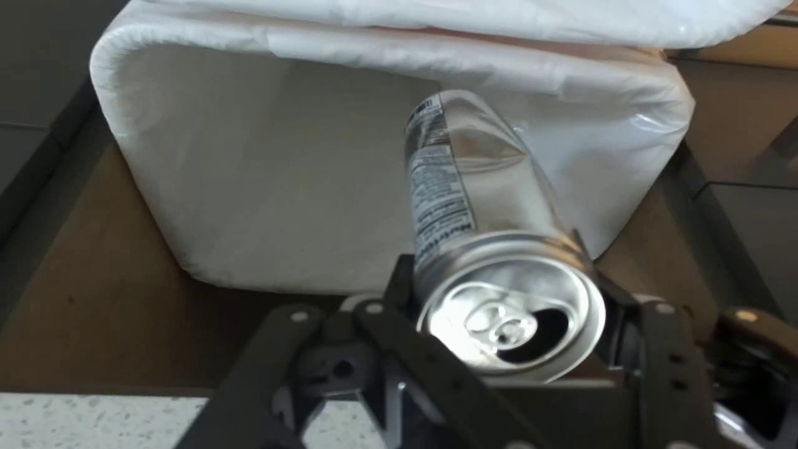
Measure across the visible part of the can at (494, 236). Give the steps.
Real size ~ 5.0 cm
Opposite edges: (414, 241), (575, 231)
Size in pixels = sqrt((575 - 414)**2 + (241 - 231)**2) = 161 px
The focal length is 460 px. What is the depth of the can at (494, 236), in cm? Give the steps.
Distance = focal length * real size / size in pixels = 460 * 5.0 / 161 = 14.3 cm
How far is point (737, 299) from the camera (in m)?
0.268
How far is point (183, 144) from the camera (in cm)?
33.4
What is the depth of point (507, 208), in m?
0.143
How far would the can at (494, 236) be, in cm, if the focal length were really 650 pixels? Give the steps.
Distance = focal length * real size / size in pixels = 650 * 5.0 / 161 = 20.2 cm
